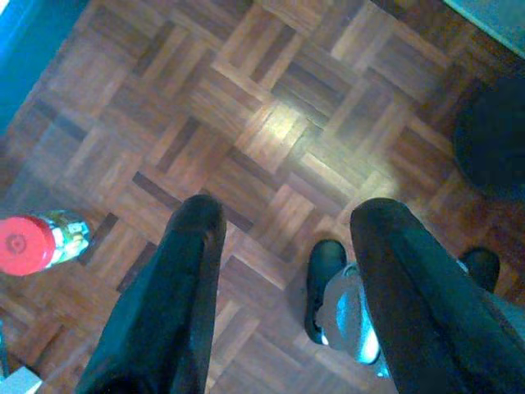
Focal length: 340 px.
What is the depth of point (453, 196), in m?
0.628
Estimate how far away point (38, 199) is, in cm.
68.4
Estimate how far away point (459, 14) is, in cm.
60.8
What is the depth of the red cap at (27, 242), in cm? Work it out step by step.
Physical size ≈ 9.7 cm
Opposite edges: (27, 216), (27, 274)
Size in the image = 274 - 216 = 58 px
Distance = focal length × physical size / size in the image = 340 × 9.7 / 58 = 56.9 cm
